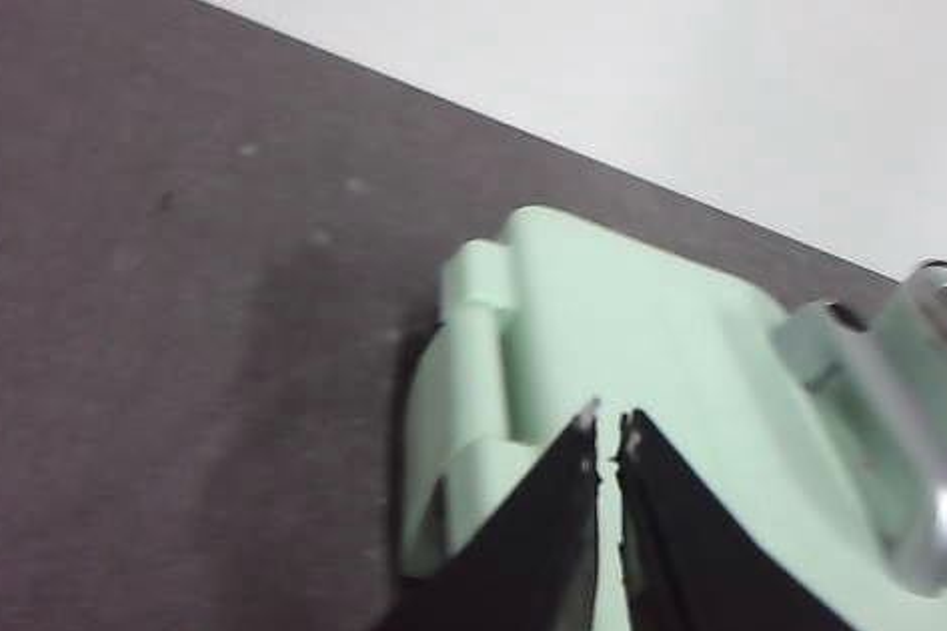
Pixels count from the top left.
jaw tip to the grill cover at (633, 343) distance ... 0.26 m
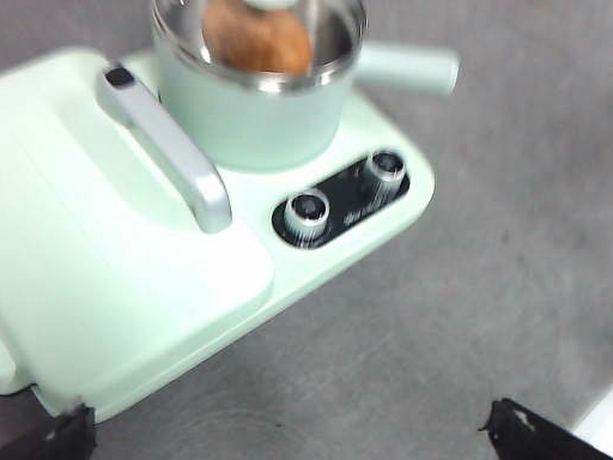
jaw tip to the orange-brown potato at (258, 42) distance ... 0.34 m
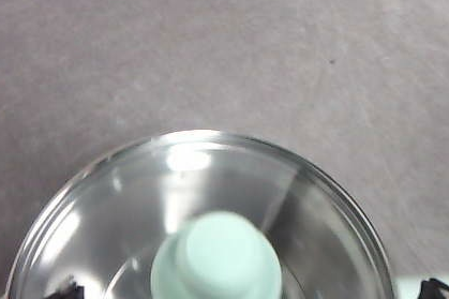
jaw tip to the knob distance ... 0.04 m
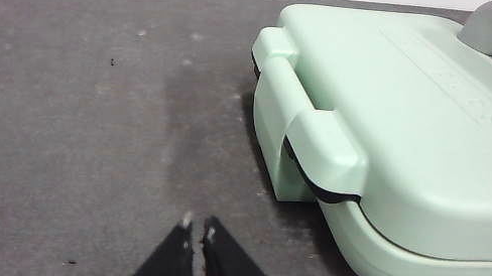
jaw tip to the grill cover at (413, 134) distance ... 0.16 m
